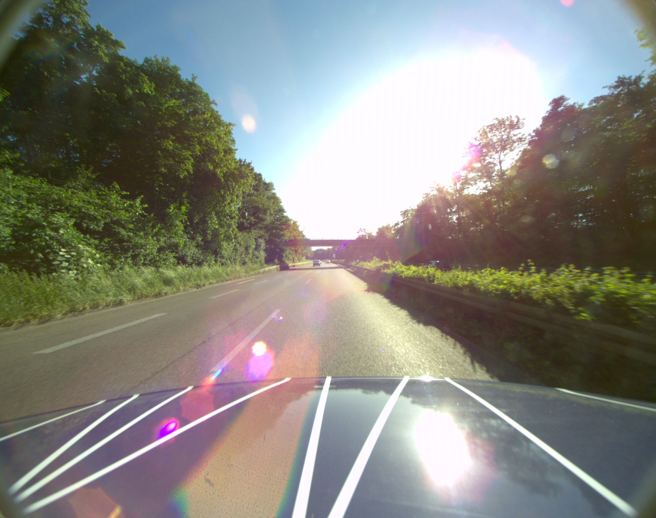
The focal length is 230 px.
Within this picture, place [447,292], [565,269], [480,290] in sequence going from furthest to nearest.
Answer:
[565,269] → [447,292] → [480,290]

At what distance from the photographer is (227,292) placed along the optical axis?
512 inches

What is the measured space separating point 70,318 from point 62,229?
474 centimetres

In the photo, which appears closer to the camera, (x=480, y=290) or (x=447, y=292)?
(x=480, y=290)

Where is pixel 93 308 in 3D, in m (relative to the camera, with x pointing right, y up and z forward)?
(-8.33, -1.66, 8.12)

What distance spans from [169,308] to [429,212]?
44.3 meters

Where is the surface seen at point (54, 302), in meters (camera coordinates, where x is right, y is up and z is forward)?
(-8.52, -1.26, 7.13)

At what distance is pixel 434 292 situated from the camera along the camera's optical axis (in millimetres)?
6412

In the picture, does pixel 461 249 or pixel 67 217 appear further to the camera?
pixel 461 249

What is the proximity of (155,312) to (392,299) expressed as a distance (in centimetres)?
872

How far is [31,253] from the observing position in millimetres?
8480

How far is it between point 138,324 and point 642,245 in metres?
30.6

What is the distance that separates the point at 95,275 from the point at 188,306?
200 inches

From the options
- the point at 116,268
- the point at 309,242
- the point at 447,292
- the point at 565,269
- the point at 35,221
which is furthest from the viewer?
the point at 309,242

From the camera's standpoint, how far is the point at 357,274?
23.6m

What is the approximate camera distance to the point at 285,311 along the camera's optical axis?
25.2 feet

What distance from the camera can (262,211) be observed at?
42393mm

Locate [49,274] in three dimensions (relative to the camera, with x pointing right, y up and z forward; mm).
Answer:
(-10541, -502, 8677)

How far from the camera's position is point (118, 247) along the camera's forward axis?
1234 centimetres

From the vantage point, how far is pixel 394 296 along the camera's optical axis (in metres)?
9.61

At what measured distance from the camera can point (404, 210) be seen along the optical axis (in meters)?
70.1

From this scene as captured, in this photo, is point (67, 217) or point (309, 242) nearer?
point (67, 217)

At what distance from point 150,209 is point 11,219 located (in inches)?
367
